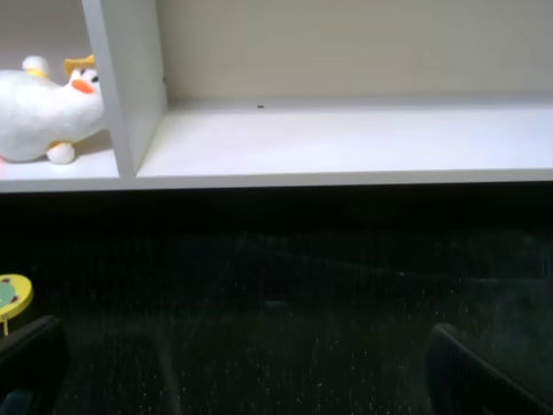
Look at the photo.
The spot at 24,266 lies at roughly 32.8 cm from the camera.
Of the spot at 547,227 and the spot at 485,291, the camera is closer to the spot at 485,291.
The spot at 326,191 has a depth from the camera of 44.5 cm.
In camera coordinates, the spot at 167,389 has a depth of 24.0 cm.
